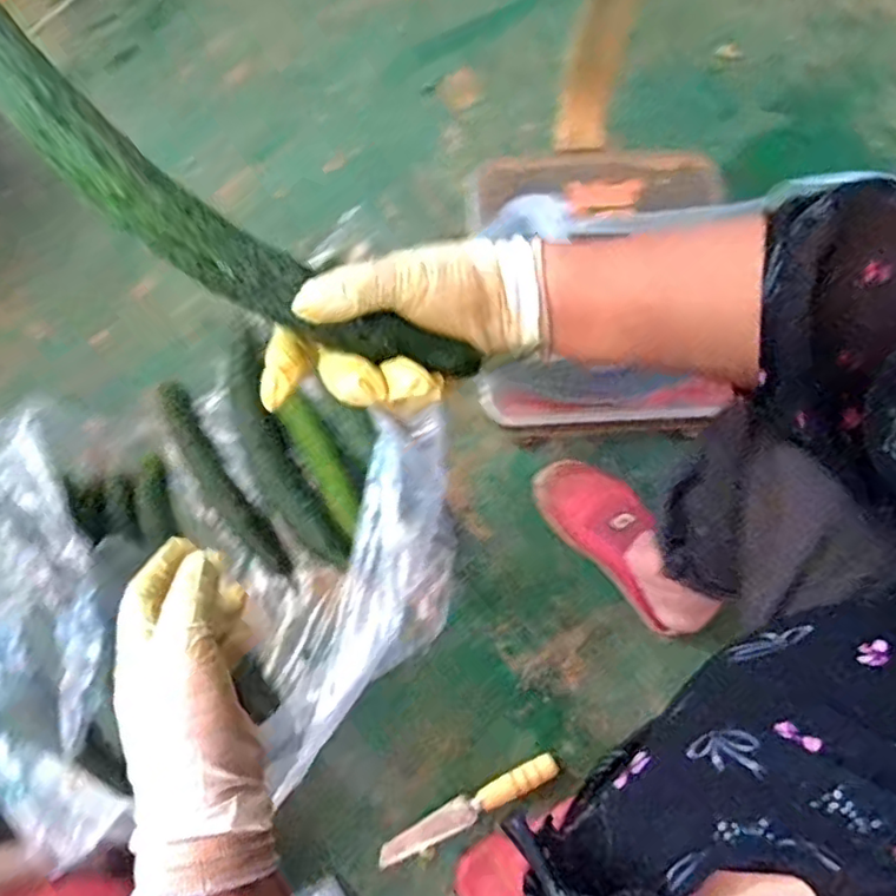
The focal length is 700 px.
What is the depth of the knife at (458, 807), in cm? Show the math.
Opposite edges: (378, 862), (556, 759)
Physical span across the line of sight ≈ 21.1 cm
Span in the image = sqrt((556 - 378)^2 + (862 - 759)^2) = 206 px
Distance from the camera = focal length * physical span / span in the image = 700 * 21.1 / 206 = 71.7 cm
